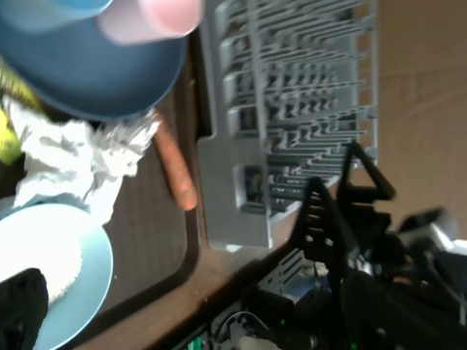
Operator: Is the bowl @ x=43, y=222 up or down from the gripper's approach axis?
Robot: Down.
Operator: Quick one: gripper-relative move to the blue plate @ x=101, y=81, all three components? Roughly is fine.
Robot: 9 centimeters left, 2 centimeters up, 26 centimeters forward.
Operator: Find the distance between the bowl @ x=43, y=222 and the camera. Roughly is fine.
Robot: 27 centimeters.
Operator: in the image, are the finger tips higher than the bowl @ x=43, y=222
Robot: No.
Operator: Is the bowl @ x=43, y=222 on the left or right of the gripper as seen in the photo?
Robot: Left.
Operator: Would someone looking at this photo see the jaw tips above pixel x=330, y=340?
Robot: Yes.
